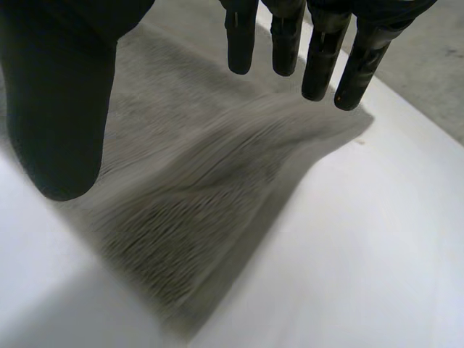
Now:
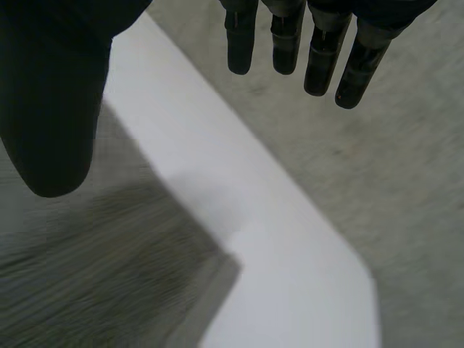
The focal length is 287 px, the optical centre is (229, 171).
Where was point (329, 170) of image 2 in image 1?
[441, 75]
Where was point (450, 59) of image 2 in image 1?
out of view
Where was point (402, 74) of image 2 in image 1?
out of view
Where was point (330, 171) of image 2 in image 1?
[442, 75]
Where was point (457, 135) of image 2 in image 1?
out of view
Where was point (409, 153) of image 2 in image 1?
out of view
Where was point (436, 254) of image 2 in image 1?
out of view
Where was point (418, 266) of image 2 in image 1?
out of view
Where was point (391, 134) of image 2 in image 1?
out of view
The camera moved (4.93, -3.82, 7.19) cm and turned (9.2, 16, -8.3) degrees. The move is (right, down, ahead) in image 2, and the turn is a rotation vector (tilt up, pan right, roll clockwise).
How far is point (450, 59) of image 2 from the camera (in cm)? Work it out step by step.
In image 1: out of view, so can't triangulate
Estimated depth ≈ 45.7 cm
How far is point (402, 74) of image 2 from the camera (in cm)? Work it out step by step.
In image 1: out of view, so can't triangulate
Estimated depth ≈ 48.8 cm
